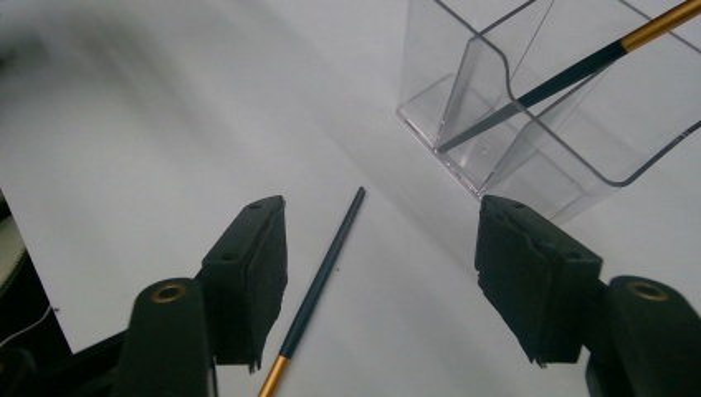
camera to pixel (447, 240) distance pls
About 22 centimeters.

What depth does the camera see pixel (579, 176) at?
I'd estimate 14 centimeters.

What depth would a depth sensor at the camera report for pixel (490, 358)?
Estimated at 19 centimeters.

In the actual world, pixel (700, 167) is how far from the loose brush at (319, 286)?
Close to 25 centimeters.

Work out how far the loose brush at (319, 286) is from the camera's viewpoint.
Maybe 21 centimeters.

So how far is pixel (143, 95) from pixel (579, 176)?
They're about 29 centimeters apart.

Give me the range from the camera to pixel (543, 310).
Pixel (543, 310) sits about 7 centimeters away.

